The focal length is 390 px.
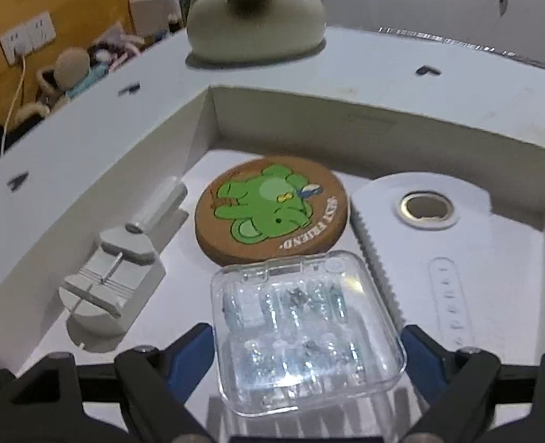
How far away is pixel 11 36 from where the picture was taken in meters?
0.794

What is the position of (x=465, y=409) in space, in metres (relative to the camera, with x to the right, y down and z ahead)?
(0.035, 0.035, 0.060)

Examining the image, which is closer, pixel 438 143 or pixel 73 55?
pixel 438 143

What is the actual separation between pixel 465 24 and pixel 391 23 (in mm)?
230

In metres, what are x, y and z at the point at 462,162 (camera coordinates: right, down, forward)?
(0.123, -0.040, 0.235)

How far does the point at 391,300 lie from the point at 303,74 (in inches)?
11.93

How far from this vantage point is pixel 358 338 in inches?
4.94

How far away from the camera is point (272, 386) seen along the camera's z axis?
0.117 m

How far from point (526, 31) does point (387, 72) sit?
837 mm

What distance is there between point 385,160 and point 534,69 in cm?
32.0

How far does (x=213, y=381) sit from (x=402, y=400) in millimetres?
90

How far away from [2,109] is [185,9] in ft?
1.961

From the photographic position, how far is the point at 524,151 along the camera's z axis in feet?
0.680

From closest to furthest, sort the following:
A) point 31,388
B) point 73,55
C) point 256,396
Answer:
1. point 31,388
2. point 256,396
3. point 73,55

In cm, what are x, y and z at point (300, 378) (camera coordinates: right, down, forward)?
(0.8, 4.9, 11.7)

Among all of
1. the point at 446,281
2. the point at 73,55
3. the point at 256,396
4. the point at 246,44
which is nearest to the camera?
the point at 256,396

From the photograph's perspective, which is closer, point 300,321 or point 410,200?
point 300,321

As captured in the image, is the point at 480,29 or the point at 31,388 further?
the point at 480,29

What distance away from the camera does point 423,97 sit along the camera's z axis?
355mm

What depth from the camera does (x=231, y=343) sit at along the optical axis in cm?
13.1

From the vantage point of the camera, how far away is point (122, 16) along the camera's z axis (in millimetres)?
1102

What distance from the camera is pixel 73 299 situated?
199 millimetres

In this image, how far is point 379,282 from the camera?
0.199 metres
